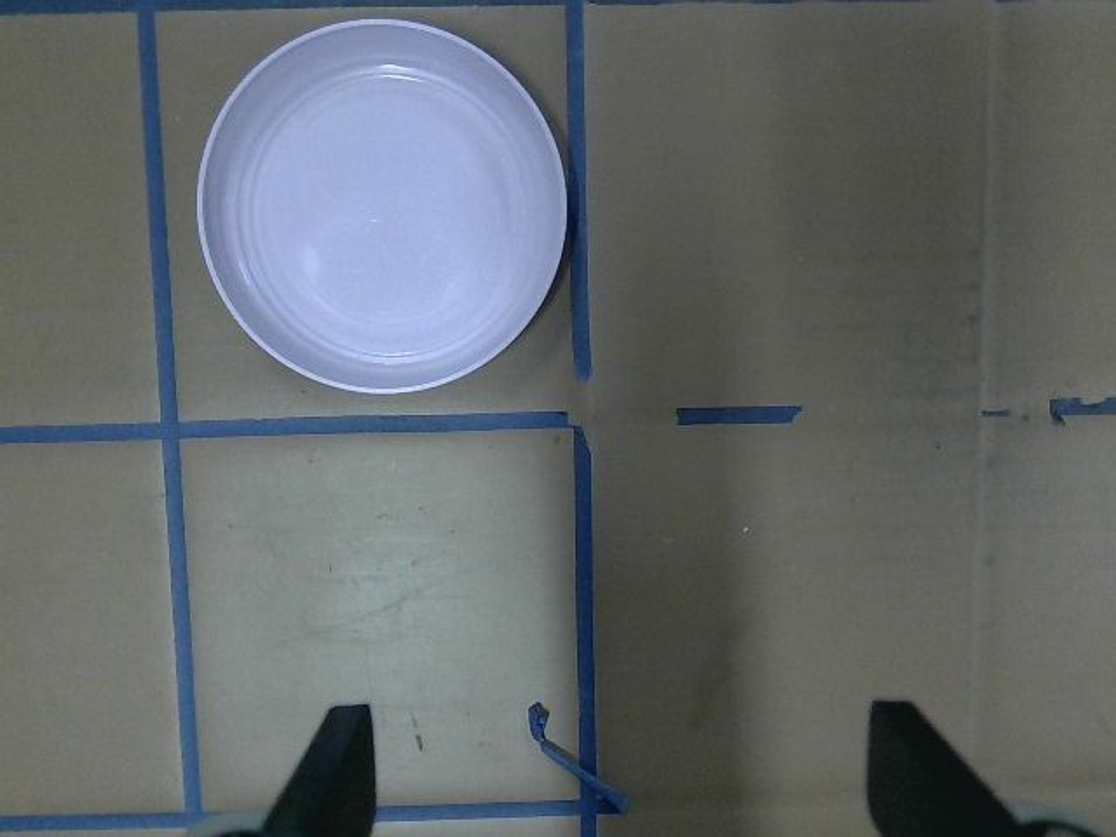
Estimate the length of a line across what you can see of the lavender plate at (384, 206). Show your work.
Physical span ≈ 20.2 cm
Edge pixels: (197, 206), (565, 206)
Span in pixels = 565 - 197 = 368 px
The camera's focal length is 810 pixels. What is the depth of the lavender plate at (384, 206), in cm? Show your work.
Depth = focal length × physical span / span in pixels = 810 × 20.2 / 368 = 44.5 cm
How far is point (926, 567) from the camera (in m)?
0.49
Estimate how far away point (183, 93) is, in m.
0.46
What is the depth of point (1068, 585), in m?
0.49
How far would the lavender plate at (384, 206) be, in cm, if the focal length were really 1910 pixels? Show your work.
Depth = focal length × physical span / span in pixels = 1910 × 20.2 / 368 = 104.8 cm
